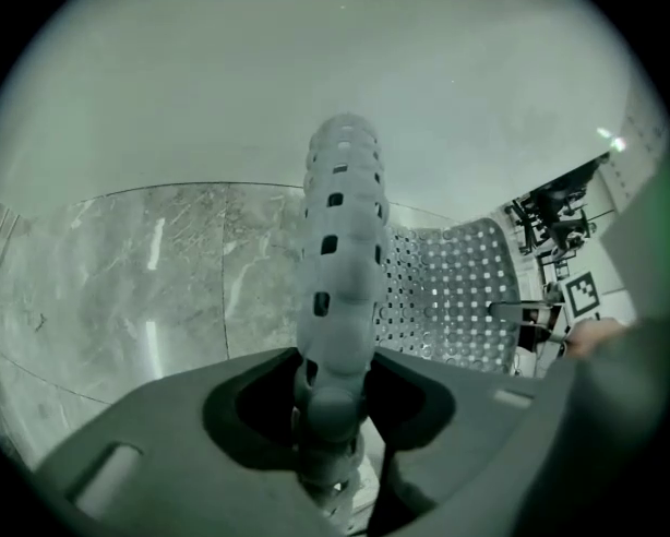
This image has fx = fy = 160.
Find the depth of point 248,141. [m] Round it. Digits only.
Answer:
0.17
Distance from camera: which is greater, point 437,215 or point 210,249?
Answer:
point 437,215
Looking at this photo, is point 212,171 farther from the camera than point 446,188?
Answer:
no
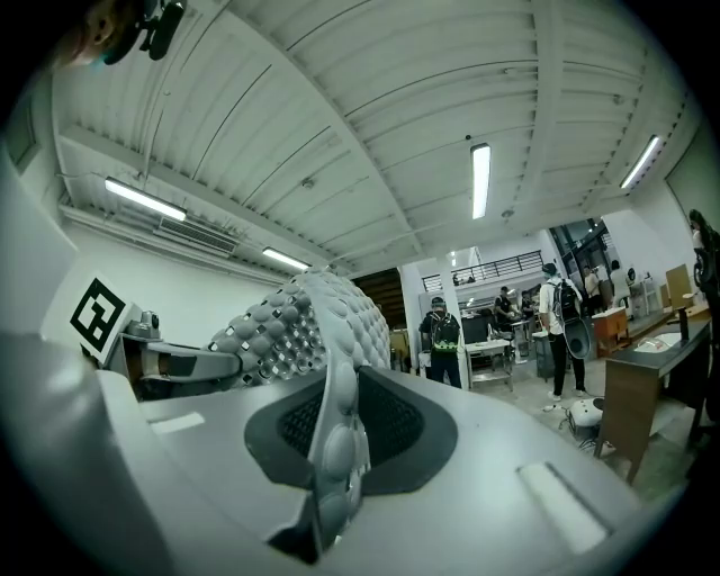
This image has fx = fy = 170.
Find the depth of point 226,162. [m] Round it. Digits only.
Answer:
1.32
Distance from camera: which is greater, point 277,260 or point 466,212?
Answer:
point 277,260
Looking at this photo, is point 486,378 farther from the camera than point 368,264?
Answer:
no
